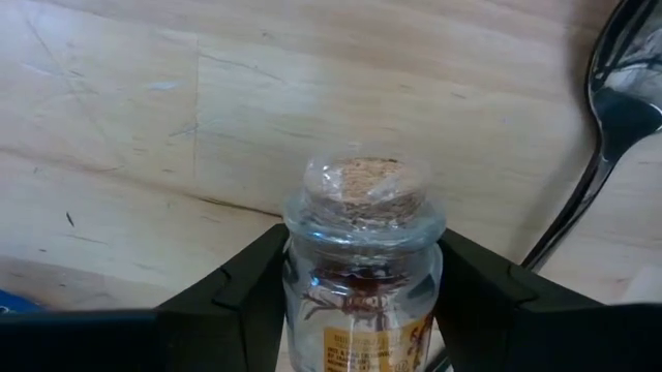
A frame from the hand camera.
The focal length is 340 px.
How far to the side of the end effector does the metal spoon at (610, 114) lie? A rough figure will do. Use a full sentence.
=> To be in line with the metal spoon at (610, 114), the fingertips should slide 6 centimeters to the right.
